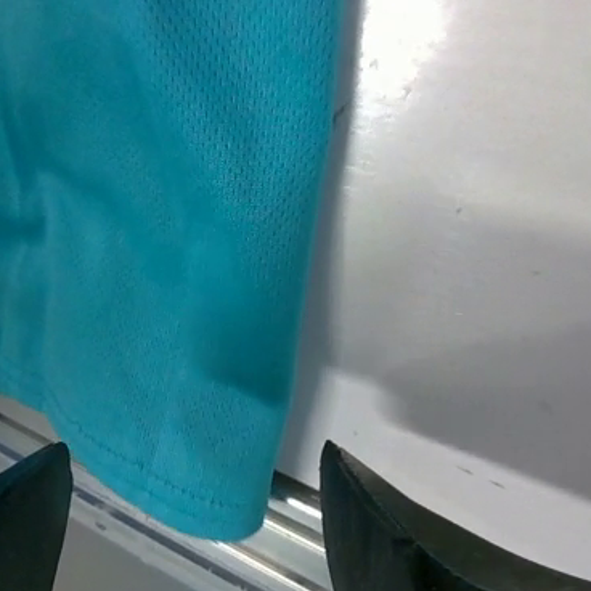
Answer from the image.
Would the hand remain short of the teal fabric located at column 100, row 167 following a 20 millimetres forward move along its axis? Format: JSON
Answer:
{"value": true}
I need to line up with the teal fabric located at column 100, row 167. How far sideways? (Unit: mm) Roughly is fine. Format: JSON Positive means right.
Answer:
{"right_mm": -22}
